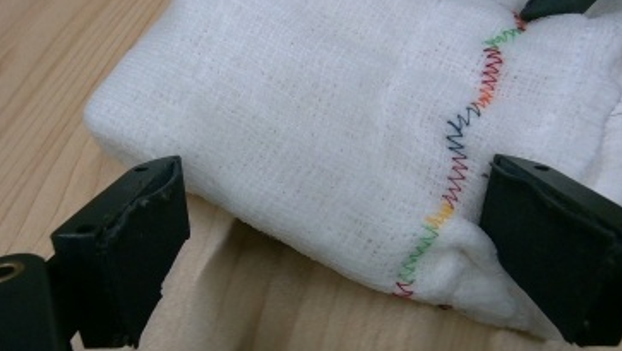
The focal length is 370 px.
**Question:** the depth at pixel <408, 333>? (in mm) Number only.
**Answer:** 96

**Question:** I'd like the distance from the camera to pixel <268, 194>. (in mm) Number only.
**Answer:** 84

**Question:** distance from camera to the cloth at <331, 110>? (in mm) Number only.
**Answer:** 88

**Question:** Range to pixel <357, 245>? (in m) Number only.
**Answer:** 0.082

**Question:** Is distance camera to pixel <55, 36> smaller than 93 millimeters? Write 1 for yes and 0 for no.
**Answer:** 0

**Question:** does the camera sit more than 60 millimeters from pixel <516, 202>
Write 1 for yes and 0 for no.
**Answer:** 1

